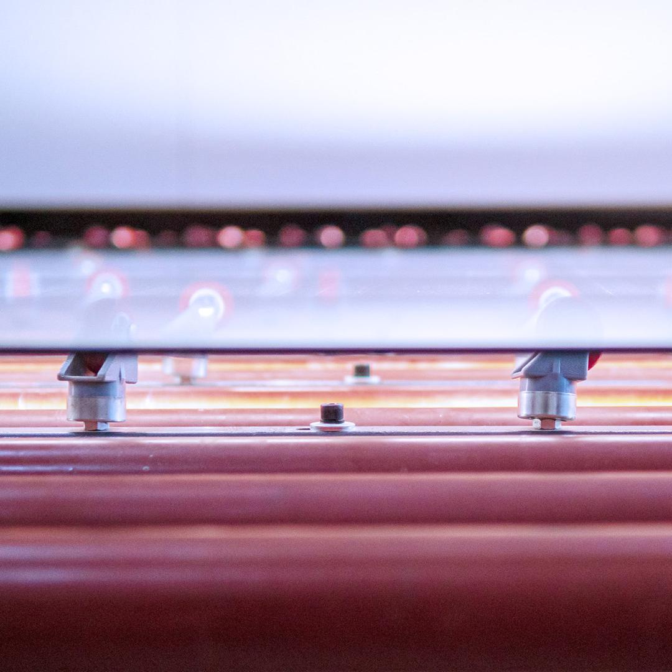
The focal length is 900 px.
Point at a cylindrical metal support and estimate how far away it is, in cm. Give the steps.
Location: (97, 401)
Edge pixels: (68, 401), (125, 402)
Size in pixels = √((125 − 68)² + (402 − 401)²) = 57 px
Real size ≈ 2.8 cm
Depth = focal length × real size / size in pixels = 900 × 2.8 / 57 = 44.2 cm
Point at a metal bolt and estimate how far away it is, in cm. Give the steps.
Location: (331, 419)
Edge pixels: (310, 422), (354, 423)
Size in pixels = √((354 − 310)² + (423 − 422)²) = 44 px
Real size ≈ 2.1 cm
Depth = focal length × real size / size in pixels = 900 × 2.1 / 44 = 43.0 cm
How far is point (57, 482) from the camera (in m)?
0.39
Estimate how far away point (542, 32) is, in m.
0.53
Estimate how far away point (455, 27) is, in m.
0.53
